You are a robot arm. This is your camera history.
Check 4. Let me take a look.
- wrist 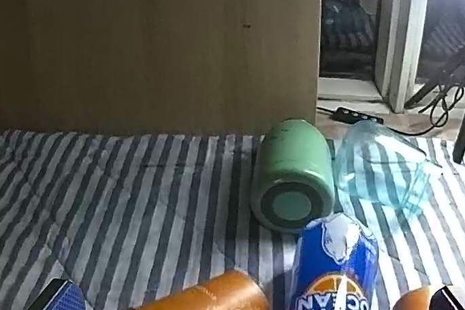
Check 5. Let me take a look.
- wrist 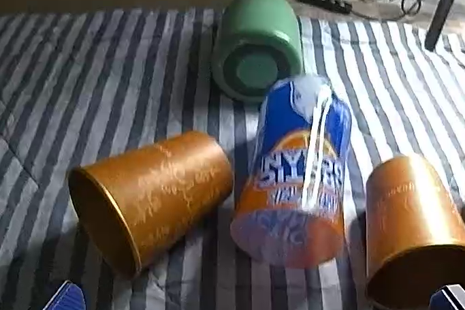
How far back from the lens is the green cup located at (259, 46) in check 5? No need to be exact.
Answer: 33 cm
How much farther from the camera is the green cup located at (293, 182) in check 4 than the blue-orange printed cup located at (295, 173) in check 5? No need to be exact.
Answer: 13 cm
